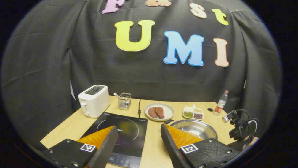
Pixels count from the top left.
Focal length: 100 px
Straight-line distance, the white toaster near 94,100 to the cooktop near 126,131: 269 mm.
Straight-line distance, the pot near 197,126 to the spot at pixel 153,18: 956 mm.
Straight-line distance, the spot at pixel 154,59 to the spot at pixel 166,103: 439 mm.
Straight-line distance, the spot at pixel 193,15 to the spot at pixel 166,86: 835 mm.
Straight-line distance, the spot at pixel 134,135 to the spot at pixel 147,40: 755 mm.
The white toaster near 94,100 lies at roughly 480 mm from the camera.
The range from the camera to the spot at pixel 166,86 is 836 mm.
In this image, the depth of the cooktop near 126,131 is roughly 394 mm.
